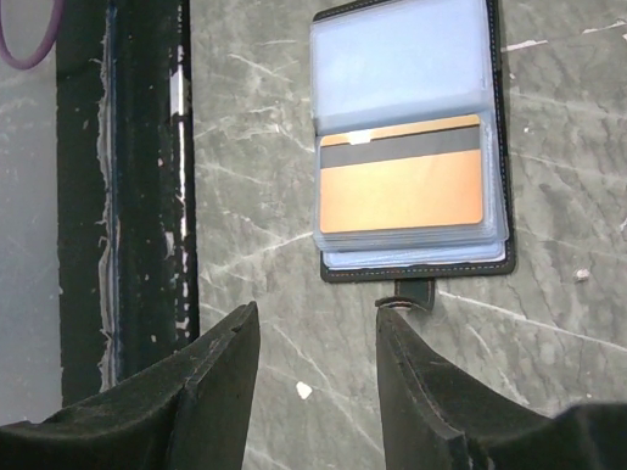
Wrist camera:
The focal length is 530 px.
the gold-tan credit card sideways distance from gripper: Right by 4.0 cm.
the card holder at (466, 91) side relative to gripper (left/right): Right.
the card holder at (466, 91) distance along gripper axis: 14.6 cm.
